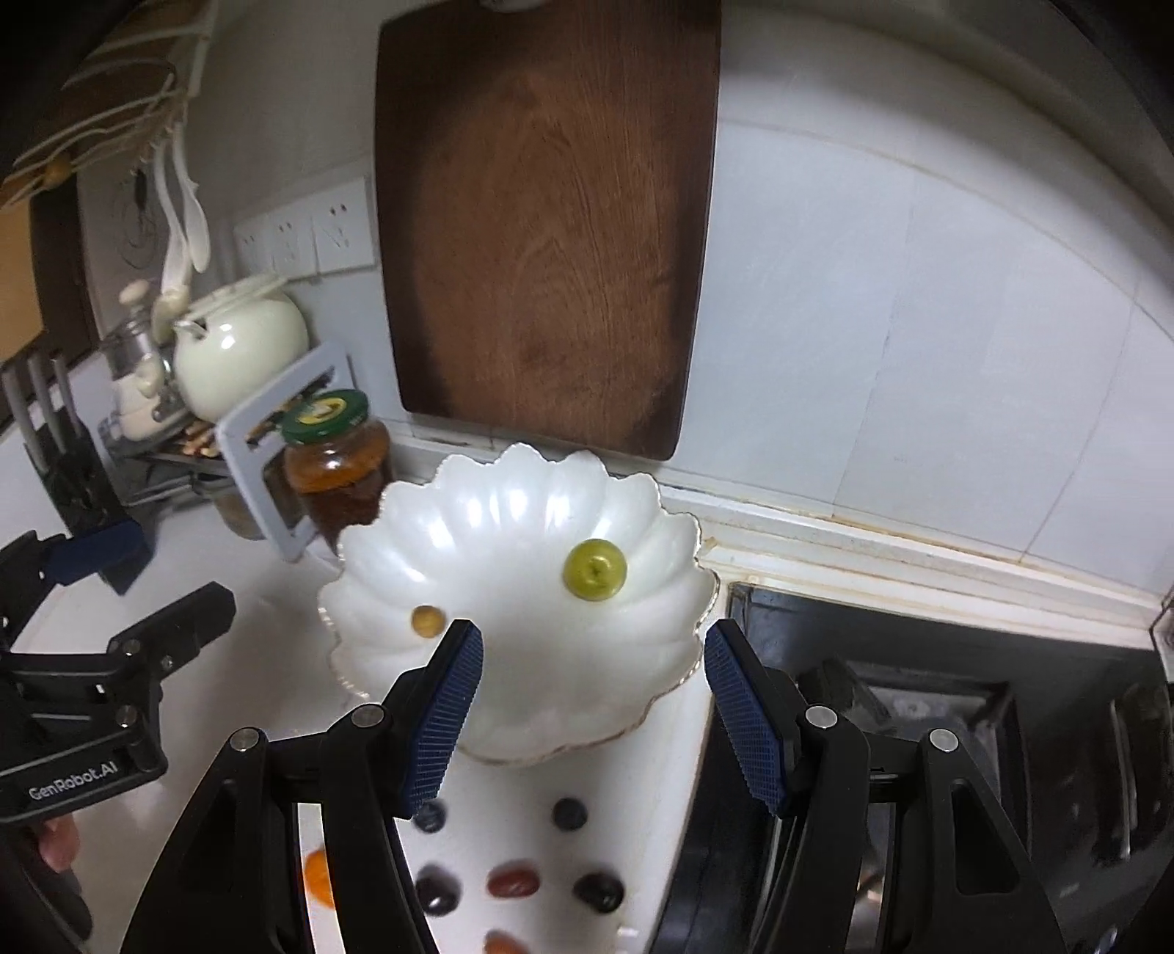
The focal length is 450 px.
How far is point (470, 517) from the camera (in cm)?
39.7
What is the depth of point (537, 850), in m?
0.214
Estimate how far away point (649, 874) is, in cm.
20.2
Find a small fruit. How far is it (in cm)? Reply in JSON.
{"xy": [593, 571], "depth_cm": 33.4}
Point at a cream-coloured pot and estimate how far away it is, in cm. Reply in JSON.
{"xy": [242, 332], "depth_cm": 29.9}
